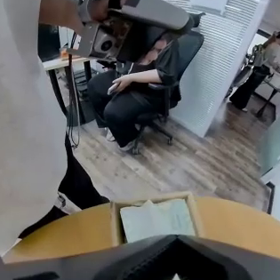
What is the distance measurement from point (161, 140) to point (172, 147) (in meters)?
0.150

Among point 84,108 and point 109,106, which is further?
point 84,108

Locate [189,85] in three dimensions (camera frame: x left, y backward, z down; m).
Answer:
(-0.512, -1.395, -0.611)

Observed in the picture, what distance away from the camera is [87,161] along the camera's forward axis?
4.435ft

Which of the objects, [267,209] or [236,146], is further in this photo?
[236,146]

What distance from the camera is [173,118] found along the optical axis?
68.14 inches

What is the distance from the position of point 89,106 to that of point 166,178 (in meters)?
1.598

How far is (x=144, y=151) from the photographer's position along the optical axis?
1390 mm

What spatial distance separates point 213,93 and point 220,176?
86.1 centimetres

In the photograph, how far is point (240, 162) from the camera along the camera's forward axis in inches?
48.89

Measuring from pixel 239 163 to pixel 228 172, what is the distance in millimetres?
224

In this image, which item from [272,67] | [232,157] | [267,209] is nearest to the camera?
[267,209]

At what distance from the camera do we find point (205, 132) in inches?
58.65

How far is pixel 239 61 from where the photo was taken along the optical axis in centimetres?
94.9

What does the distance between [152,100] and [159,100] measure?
2.20 inches

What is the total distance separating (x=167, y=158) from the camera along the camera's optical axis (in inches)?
51.63

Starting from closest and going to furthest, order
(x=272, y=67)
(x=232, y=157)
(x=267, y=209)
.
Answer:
1. (x=267, y=209)
2. (x=232, y=157)
3. (x=272, y=67)

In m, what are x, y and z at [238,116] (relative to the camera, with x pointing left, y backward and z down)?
(-1.689, -1.989, -0.509)

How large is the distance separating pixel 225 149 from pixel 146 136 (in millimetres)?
957

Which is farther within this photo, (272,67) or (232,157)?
(272,67)

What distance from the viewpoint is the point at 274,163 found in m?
0.951

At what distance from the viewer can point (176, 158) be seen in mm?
1307

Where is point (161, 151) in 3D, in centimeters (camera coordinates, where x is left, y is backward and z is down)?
(-21.7, -138.2, 11.7)
